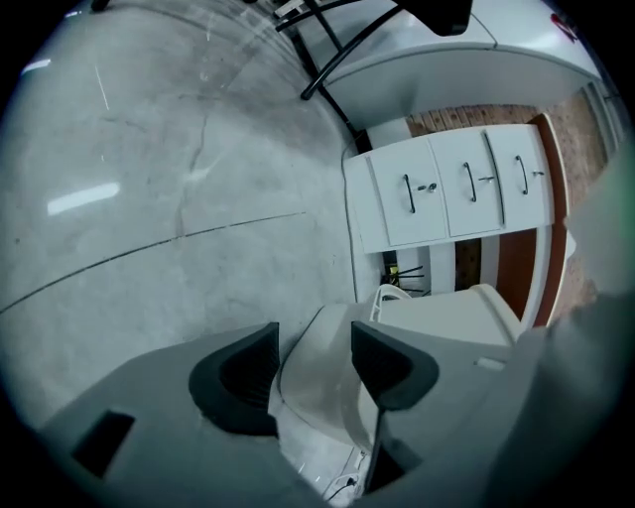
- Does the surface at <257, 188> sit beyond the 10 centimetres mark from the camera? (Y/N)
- Y
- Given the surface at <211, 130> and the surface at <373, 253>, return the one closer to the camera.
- The surface at <211, 130> is closer.
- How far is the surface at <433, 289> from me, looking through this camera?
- I'd say 77.0 centimetres.
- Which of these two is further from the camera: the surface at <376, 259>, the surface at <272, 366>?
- The surface at <376, 259> sits farther back.
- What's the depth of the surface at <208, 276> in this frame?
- Somewhere near 9.7 centimetres.
